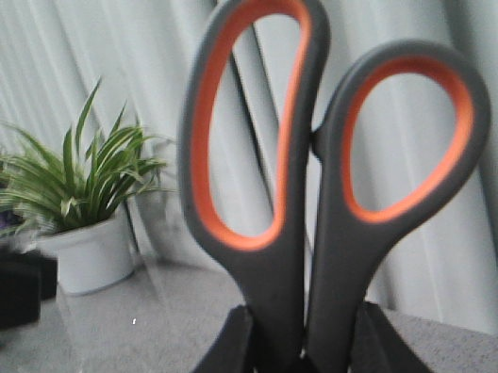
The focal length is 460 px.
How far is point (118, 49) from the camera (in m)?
0.852
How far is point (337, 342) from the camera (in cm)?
11.0
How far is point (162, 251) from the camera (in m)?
1.039
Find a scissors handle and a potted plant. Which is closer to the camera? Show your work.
Scissors handle: at (265, 263), depth ≈ 11.2 cm
Potted plant: at (68, 193), depth ≈ 89.3 cm
Comparison: 11.2 < 89.3
Closer: scissors handle
